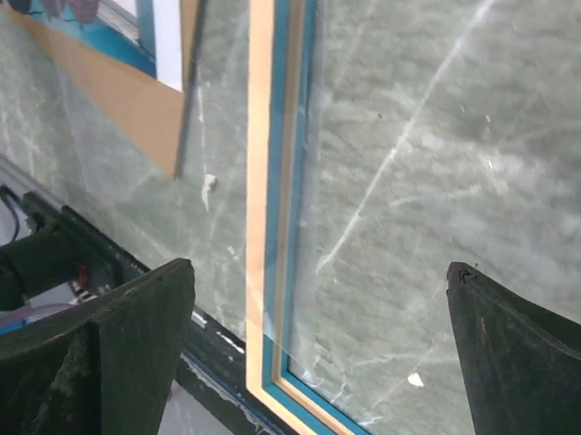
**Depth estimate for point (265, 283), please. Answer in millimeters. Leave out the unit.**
273

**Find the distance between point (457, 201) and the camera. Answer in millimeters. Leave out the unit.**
188

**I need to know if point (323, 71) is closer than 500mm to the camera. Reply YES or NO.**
YES

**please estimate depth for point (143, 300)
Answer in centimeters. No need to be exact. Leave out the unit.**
12

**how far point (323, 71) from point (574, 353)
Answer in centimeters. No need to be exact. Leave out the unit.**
17

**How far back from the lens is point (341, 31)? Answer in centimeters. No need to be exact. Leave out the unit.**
20

